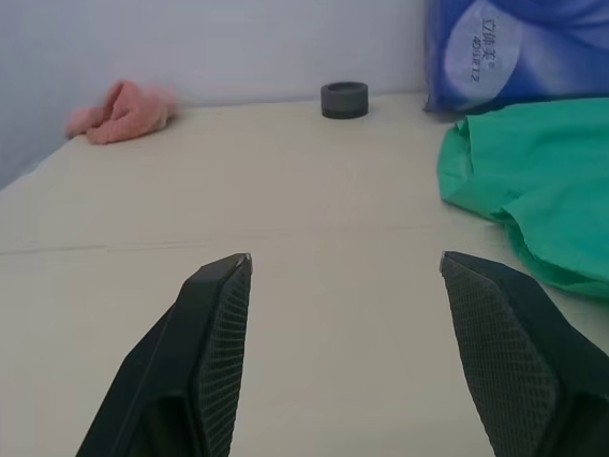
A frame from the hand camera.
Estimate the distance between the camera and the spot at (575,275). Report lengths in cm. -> about 22.2 cm
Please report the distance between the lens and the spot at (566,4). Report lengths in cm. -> about 48.2 cm
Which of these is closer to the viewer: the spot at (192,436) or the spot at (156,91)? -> the spot at (192,436)
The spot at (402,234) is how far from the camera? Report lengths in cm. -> about 29.2 cm
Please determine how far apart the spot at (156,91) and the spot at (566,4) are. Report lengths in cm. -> about 52.7 cm
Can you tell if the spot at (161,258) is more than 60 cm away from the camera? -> nope
